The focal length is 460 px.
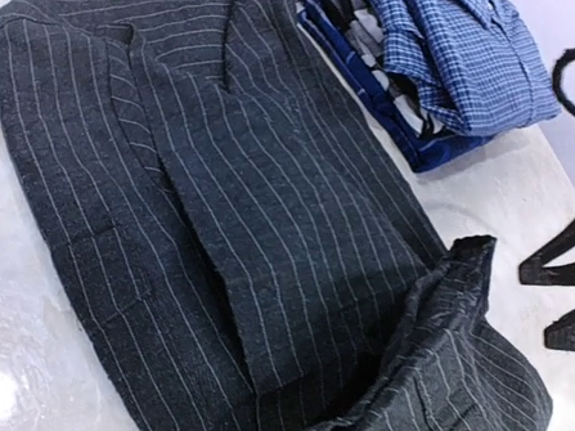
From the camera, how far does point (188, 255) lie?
20.7 centimetres

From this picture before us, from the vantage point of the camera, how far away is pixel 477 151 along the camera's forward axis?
43.9cm

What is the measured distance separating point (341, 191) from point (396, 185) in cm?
7.3

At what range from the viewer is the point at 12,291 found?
17.7 cm

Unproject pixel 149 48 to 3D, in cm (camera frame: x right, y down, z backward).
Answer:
(-8.6, -10.3, -26.0)

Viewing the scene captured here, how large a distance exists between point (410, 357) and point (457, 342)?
1.37 inches

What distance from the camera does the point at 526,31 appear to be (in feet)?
1.523

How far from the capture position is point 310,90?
0.314 m

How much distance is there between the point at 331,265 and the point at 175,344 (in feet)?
0.279

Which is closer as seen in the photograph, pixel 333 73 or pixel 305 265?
pixel 305 265

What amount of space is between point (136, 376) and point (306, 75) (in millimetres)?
231

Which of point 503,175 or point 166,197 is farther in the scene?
point 503,175

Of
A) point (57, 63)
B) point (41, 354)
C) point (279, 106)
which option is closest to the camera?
point (41, 354)

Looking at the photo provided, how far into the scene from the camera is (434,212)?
35.3 centimetres

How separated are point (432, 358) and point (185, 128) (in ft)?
0.569

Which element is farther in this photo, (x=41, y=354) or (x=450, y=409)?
(x=450, y=409)

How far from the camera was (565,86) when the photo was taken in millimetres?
599

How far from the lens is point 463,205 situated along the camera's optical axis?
379 mm

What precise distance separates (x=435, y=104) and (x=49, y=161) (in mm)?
262

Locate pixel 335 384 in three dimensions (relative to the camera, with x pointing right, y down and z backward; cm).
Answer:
(2.2, 8.0, -20.4)

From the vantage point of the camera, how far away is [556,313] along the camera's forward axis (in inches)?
15.27

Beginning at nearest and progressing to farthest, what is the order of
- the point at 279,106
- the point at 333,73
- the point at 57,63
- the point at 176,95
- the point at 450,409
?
the point at 450,409, the point at 57,63, the point at 176,95, the point at 279,106, the point at 333,73

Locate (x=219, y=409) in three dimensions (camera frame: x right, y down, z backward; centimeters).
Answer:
(-2.9, 8.1, -17.7)
